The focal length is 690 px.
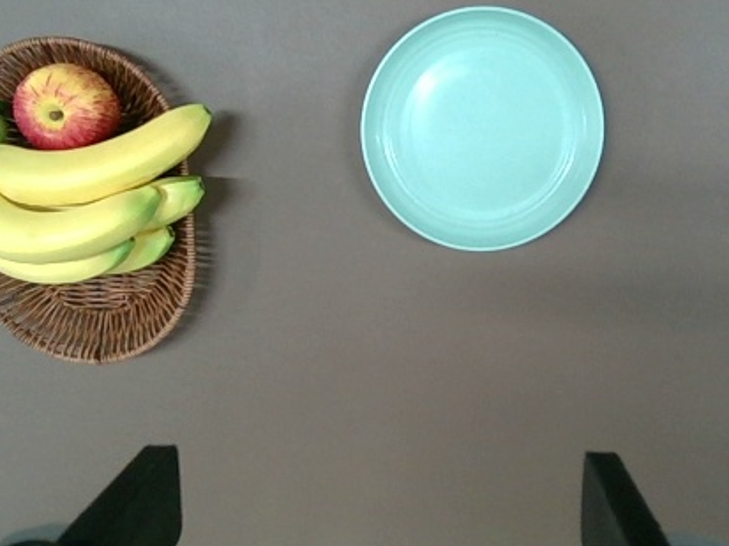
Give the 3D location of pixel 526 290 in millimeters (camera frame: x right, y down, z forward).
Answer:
(145, 16, 604)

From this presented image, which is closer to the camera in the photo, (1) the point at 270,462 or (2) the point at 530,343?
(2) the point at 530,343

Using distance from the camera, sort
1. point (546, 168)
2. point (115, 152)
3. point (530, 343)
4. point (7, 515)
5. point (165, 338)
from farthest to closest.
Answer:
point (7, 515), point (165, 338), point (530, 343), point (546, 168), point (115, 152)

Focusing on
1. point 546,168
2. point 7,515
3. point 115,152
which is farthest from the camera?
point 7,515

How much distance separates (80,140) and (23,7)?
0.482 ft

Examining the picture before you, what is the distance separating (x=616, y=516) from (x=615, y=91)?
19.66 inches

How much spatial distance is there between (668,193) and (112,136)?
46.7 centimetres

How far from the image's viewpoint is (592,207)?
57.7 centimetres

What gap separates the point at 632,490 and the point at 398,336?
1.651 feet

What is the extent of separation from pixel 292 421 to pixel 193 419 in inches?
3.75

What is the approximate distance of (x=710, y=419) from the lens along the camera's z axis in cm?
61.4

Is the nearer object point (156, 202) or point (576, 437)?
point (156, 202)

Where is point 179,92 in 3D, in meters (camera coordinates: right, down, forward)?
(-0.159, -0.156, 0.596)

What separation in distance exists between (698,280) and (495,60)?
0.863 ft

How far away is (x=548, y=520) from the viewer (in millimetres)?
660

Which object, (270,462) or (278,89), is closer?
(278,89)

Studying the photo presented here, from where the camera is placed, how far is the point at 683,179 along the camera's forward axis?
1.841 ft

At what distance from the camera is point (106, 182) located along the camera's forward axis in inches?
20.91

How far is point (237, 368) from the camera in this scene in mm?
658

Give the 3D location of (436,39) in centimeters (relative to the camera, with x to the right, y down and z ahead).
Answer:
(5.9, -19.1, 54.8)

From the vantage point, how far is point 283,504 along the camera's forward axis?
690 mm

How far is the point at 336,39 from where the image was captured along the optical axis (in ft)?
1.863

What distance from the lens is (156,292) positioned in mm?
633
